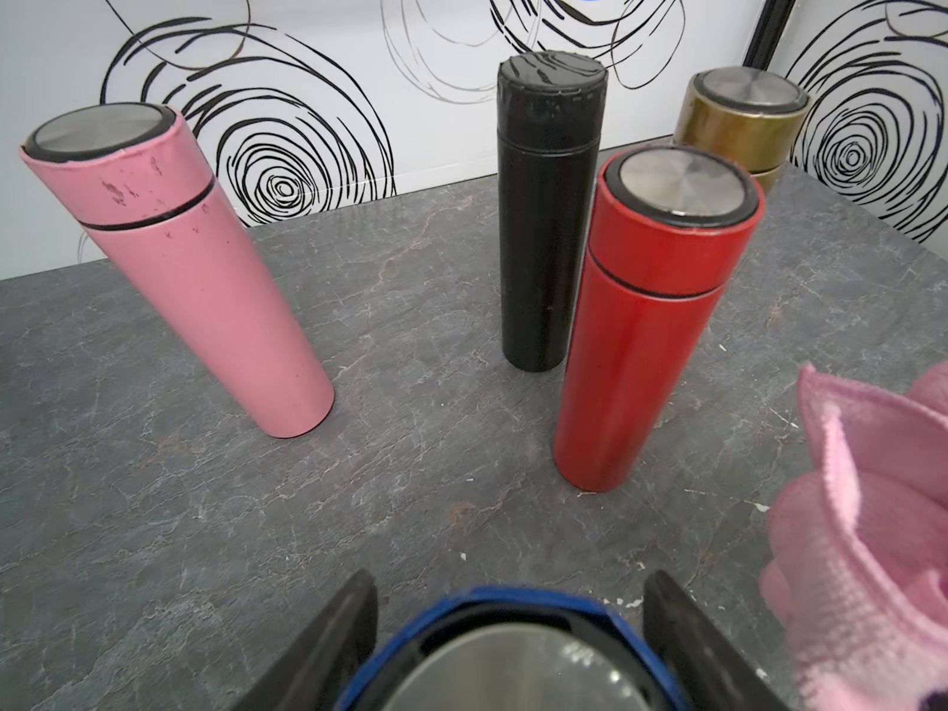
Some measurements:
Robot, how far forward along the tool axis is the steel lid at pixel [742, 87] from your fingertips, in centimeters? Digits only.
19.2
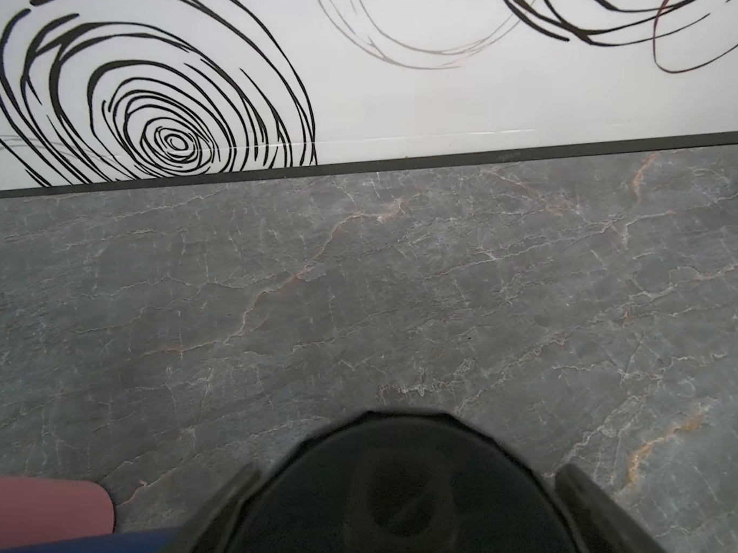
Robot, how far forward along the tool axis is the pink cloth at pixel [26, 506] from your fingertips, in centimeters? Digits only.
5.4
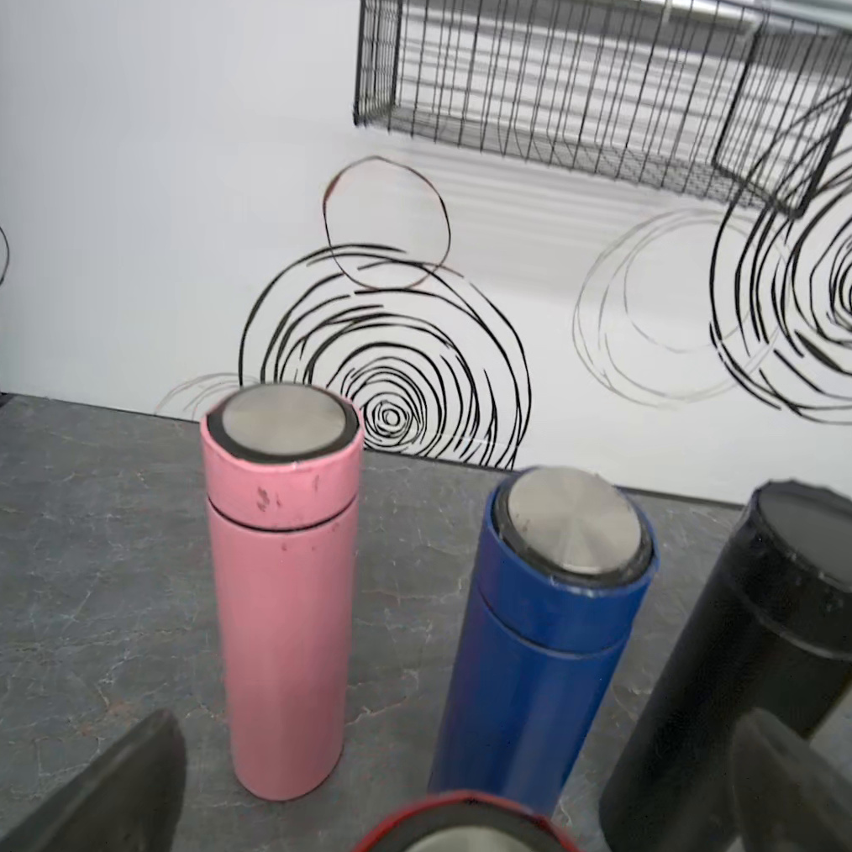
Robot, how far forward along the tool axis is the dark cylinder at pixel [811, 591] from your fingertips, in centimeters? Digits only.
9.2
